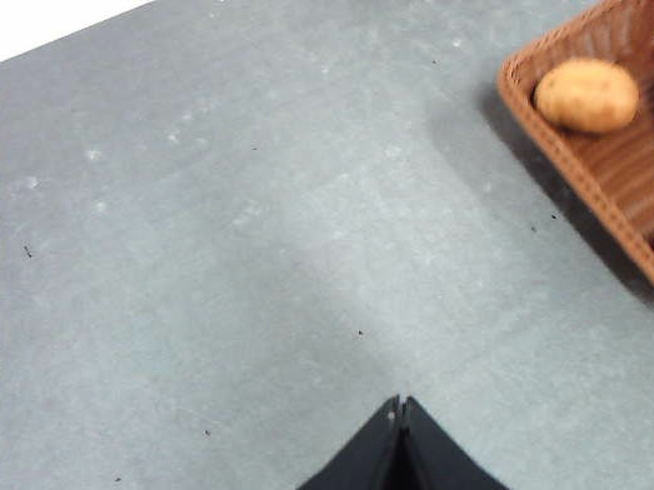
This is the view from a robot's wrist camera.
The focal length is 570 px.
**I need the width of the potato.**
The potato: about 0.091 m.

**How far does the basket lie from the point of view of this shot?**
It's about 0.537 m away.

